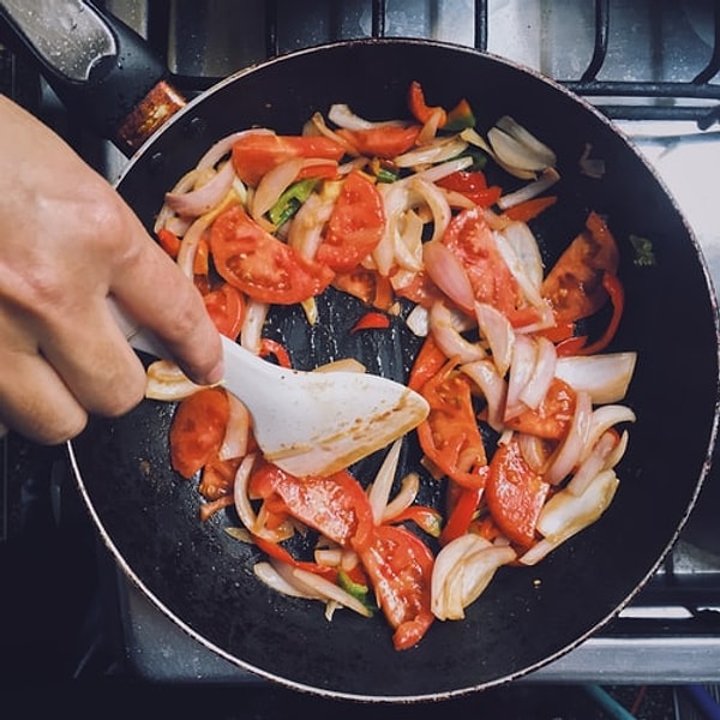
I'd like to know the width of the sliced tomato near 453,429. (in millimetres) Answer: Around 27 mm.
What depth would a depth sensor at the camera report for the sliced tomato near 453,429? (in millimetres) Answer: Around 689 mm.
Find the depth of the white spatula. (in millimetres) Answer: Around 668 mm.
